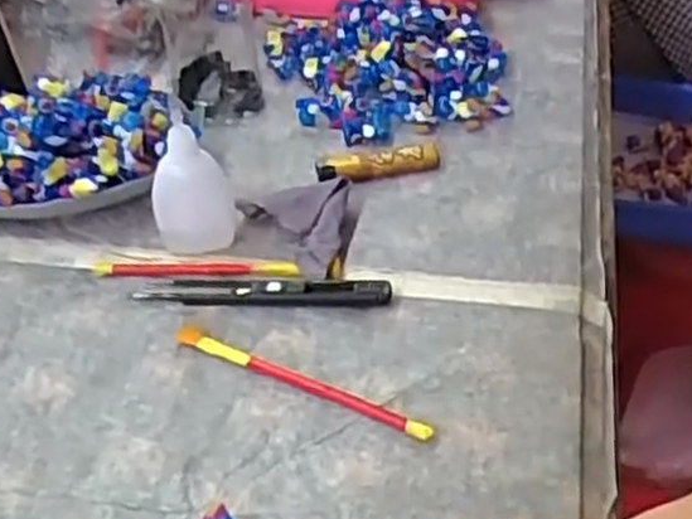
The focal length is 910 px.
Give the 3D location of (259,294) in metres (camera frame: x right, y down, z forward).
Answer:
(-0.048, 0.019, 0.509)

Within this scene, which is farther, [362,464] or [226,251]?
[226,251]

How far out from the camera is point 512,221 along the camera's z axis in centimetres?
54.5

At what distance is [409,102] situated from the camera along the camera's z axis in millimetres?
632

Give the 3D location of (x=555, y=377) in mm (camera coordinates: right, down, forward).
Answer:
(106, 60, 459)

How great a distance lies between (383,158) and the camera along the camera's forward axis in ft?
1.93

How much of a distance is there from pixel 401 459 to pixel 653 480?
30.63 inches

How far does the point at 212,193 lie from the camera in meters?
0.53

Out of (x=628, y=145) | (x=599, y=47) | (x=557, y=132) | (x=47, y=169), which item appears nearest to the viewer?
(x=47, y=169)

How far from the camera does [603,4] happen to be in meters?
0.77

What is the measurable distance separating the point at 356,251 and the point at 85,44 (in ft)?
1.02

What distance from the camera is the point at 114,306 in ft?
1.68

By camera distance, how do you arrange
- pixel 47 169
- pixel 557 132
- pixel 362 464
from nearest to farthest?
pixel 362 464 → pixel 47 169 → pixel 557 132

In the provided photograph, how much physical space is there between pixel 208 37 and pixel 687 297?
1.850 feet

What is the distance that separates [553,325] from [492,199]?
0.11 m

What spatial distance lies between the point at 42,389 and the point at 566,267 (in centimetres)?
29.1

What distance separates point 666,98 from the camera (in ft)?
3.53

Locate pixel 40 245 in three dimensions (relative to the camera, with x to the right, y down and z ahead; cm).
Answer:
(-18.5, -0.9, 56.0)

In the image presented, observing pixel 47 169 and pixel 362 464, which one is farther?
pixel 47 169

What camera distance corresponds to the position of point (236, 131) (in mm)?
638

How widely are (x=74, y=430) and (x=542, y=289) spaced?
0.26 metres

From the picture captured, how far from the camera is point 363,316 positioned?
49.9 centimetres

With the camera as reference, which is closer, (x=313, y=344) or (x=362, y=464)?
(x=362, y=464)
